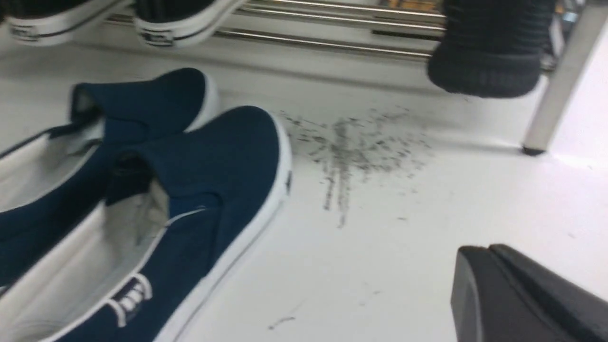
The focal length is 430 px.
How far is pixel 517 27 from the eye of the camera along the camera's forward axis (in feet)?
0.941

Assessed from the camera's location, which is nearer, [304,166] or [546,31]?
[546,31]

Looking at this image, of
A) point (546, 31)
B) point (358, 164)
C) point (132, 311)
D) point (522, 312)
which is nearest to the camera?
point (522, 312)

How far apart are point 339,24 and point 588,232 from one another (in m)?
0.377

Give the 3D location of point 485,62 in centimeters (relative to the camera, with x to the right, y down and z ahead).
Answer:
(12.6, -7.8, 30.1)

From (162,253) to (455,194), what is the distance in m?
0.231

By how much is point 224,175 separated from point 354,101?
218mm

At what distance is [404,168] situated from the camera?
1.227ft

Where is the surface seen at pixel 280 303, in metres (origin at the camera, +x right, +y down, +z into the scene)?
(-0.016, 0.085, 0.284)

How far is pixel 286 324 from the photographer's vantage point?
27.2cm

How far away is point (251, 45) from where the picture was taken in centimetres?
55.8

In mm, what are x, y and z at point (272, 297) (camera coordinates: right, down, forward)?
(-22, 82, 288)

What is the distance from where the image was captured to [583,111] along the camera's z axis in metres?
0.417

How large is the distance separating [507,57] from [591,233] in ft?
0.458

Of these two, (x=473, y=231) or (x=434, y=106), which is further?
(x=434, y=106)

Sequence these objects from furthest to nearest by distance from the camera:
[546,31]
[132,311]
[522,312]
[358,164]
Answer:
[358,164] → [546,31] → [132,311] → [522,312]

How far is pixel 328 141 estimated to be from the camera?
1.338 ft

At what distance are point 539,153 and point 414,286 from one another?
17.8 cm

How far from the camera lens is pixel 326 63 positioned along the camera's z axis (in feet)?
1.684

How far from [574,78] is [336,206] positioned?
19.9 centimetres

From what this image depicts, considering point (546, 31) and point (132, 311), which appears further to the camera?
point (546, 31)

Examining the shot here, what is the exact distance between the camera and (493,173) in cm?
36.3

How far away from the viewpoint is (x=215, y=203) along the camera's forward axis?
262mm
